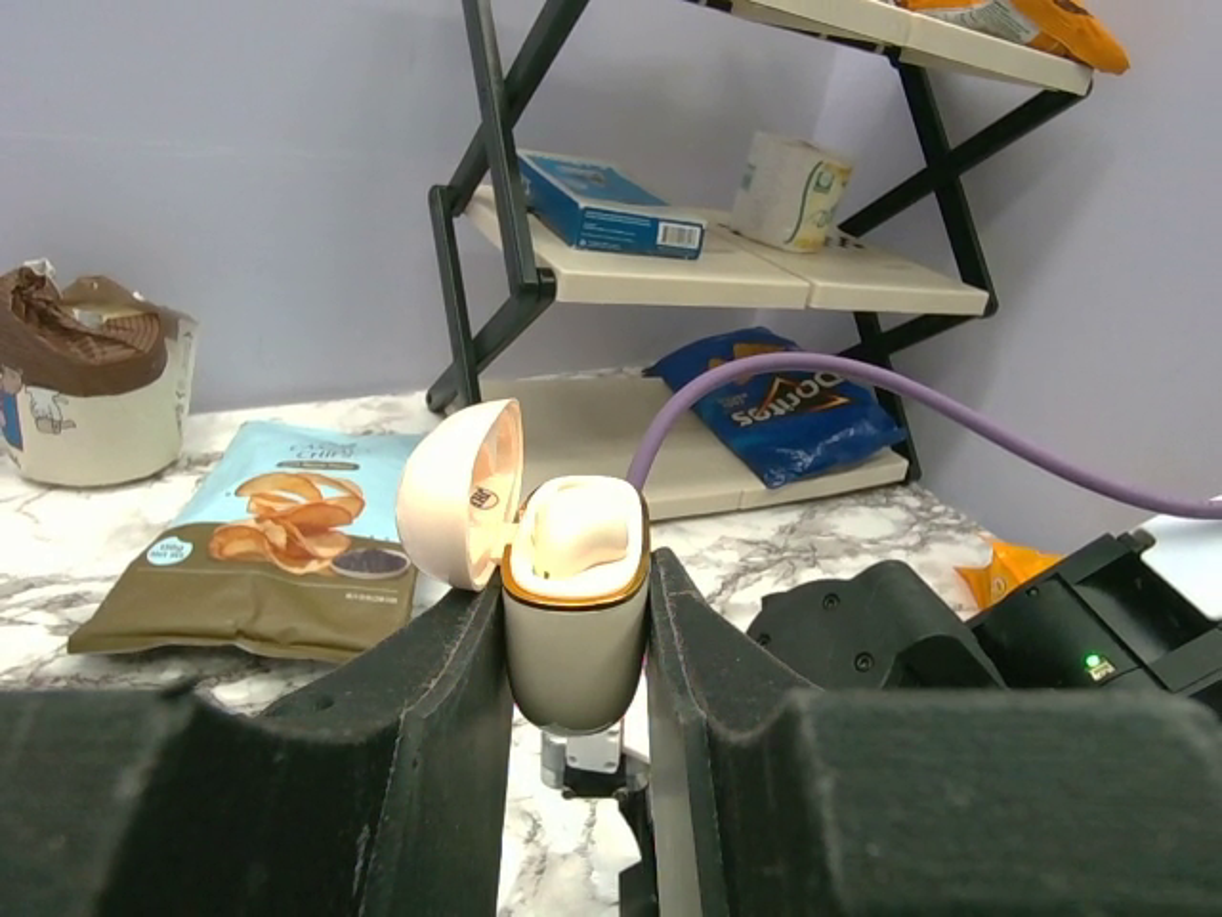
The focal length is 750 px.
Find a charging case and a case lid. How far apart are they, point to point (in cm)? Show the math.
Charging case: at (569, 549), depth ≈ 11.2 cm
Case lid: at (461, 488), depth ≈ 10.7 cm
Difference in the image plane ≈ 1.8 cm
Depth difference = 11.2 - 10.7 = 0.5 cm
Distance = √(difference in the image plane² + depth difference²) = √(1.8² + 0.5²) = 1.9 cm
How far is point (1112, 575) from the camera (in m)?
0.268
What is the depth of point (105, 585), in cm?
50.2
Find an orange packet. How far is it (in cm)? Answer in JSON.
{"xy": [1075, 42], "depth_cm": 60.6}
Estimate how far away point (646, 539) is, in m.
0.123
